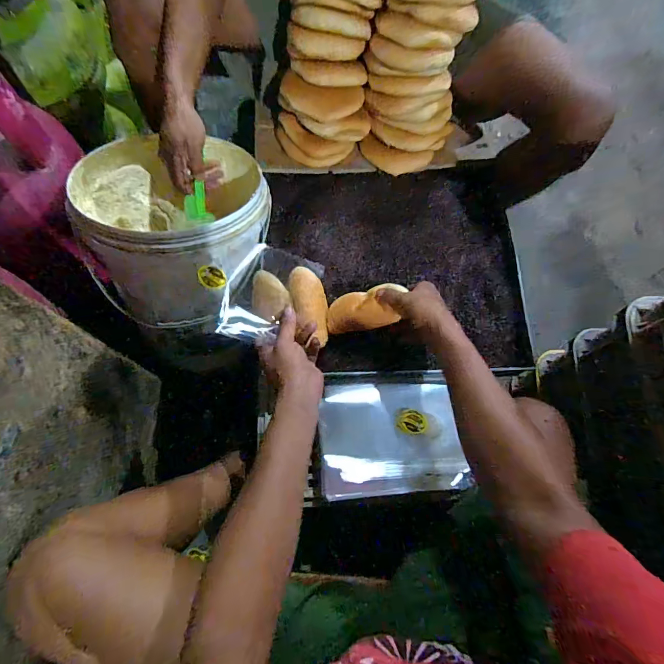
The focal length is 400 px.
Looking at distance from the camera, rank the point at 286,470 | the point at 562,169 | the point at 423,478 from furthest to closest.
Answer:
1. the point at 562,169
2. the point at 423,478
3. the point at 286,470

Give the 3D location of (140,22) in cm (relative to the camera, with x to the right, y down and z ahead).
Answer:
(-29.9, -48.3, 61.6)

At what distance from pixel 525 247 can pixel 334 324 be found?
773 mm

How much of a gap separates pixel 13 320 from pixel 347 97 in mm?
614

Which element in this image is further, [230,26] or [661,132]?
[661,132]

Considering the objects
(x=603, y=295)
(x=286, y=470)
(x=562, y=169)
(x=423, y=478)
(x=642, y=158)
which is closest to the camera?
(x=286, y=470)

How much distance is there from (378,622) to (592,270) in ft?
3.352

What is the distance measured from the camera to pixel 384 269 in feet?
2.379

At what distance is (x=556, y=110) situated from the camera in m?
0.641

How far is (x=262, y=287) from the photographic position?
656mm

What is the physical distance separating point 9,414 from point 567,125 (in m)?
0.848

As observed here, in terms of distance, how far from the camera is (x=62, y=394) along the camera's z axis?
0.464m

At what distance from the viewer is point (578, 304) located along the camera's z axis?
1031 mm

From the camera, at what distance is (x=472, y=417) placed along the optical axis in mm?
478

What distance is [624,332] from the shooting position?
0.582 meters

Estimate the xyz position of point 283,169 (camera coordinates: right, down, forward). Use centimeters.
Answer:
(-9.4, -31.4, 76.1)

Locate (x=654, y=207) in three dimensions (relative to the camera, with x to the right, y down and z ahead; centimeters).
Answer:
(91.9, -35.6, 112.7)

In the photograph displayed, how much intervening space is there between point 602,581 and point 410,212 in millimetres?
612

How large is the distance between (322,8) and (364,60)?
0.101 m

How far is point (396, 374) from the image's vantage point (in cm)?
63.6

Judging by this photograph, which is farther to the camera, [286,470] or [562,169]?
[562,169]

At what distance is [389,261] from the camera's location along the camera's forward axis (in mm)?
729

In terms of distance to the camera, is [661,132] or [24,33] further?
[661,132]
